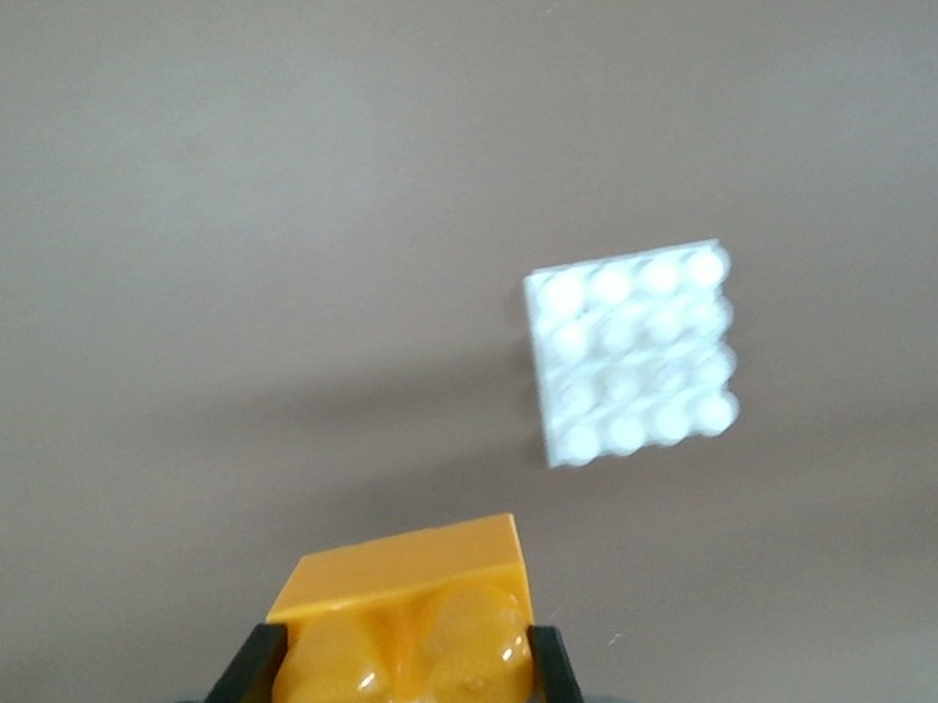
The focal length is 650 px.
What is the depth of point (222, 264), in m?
0.379
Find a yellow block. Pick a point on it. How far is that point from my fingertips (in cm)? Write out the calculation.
Where the fingertips would meet: at (406, 657), depth ≈ 16.4 cm
Yellow block: at (414, 618), depth ≈ 14.7 cm
Forward = object depth − fingertip depth = 14.7 − 16.4 = -1.7 cm
Right of the fingertips ≈ 0.3 cm
Down from the fingertips ≈ -1.6 cm
Straight-line distance = √(forward² + right² + down²) = √((-1.7)² + 0.3² + (-1.6)²) = 2.4 cm
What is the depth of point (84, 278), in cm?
36.7
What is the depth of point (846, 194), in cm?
43.7
